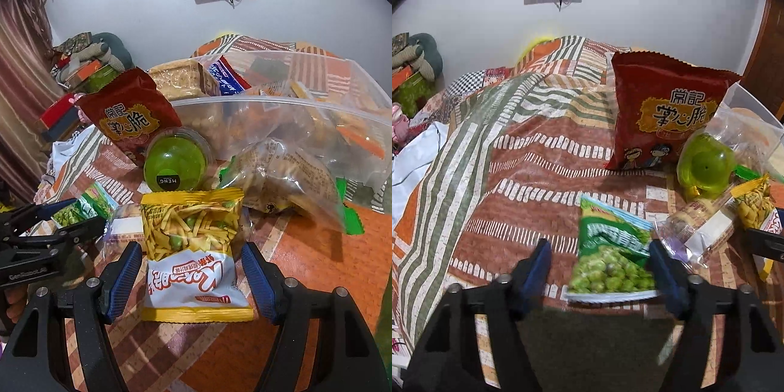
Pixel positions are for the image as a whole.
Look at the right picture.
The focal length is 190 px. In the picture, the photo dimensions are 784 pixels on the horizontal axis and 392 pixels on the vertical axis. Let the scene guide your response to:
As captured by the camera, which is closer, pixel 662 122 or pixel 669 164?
pixel 662 122

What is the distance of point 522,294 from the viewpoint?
69mm

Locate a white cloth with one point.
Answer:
(401, 169)

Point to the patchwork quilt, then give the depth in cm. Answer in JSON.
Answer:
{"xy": [510, 180], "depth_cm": 15.4}

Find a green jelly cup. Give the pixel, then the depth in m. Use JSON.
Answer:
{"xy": [705, 166], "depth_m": 0.120}

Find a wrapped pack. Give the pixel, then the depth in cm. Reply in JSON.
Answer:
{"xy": [700, 226], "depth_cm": 10.8}

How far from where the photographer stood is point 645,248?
0.112 meters

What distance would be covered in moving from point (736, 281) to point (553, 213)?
0.496 ft

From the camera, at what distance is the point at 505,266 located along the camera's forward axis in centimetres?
11.0

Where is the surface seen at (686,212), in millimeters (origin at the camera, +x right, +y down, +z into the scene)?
(71, 12, 120)

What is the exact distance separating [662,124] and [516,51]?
1.185 meters

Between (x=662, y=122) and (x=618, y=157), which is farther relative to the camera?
(x=618, y=157)

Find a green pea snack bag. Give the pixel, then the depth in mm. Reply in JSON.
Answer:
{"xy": [611, 256], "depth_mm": 105}

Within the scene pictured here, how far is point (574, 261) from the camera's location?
4.39 inches

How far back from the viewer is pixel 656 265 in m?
0.097

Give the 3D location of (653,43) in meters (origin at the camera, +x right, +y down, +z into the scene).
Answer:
(0.438, -1.071, 0.905)

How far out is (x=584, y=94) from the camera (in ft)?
0.805

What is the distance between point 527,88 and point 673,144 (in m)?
0.215

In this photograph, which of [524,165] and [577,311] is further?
[524,165]

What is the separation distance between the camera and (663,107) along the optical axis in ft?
0.330

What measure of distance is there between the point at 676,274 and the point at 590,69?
0.506 metres

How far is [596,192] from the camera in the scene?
0.150 m

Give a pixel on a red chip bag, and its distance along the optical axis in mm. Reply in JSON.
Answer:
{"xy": [666, 112], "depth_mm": 104}
